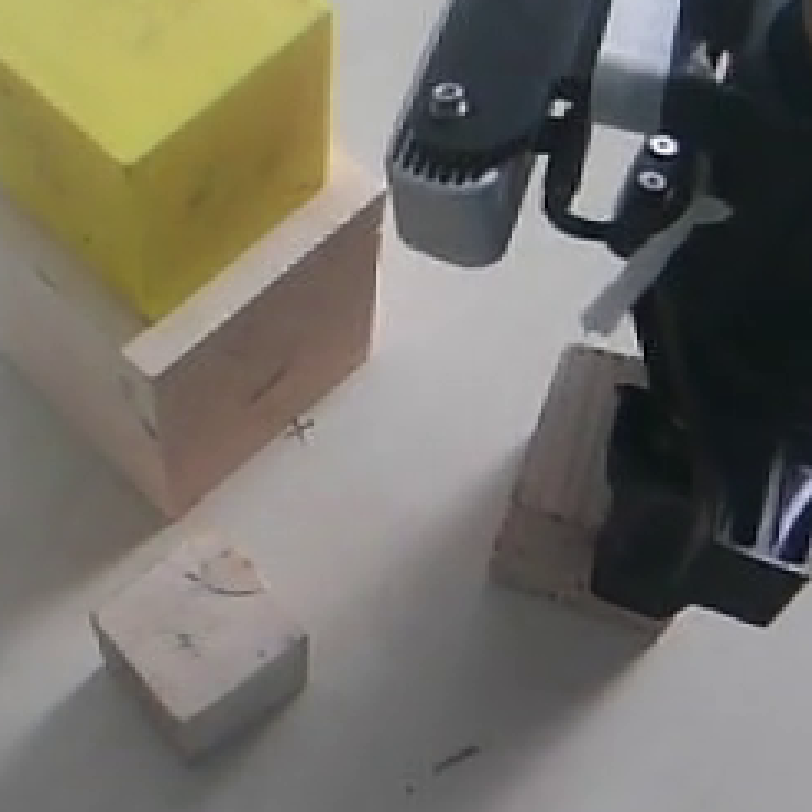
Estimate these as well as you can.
Which one is deeper in the image, the smallest cube located at x=203, y=642 or the yellow cube located at x=143, y=61? Answer in JSON.

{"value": "smallest cube"}

Let's figure out how wide the smallest cube located at x=203, y=642 is. Use m. No need to be exact. Answer in JSON.

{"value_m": 0.04}

how far the smallest cube located at x=203, y=642 from the yellow cube located at x=143, y=61
Use m. No need to be exact. Answer in JSON.

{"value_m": 0.14}

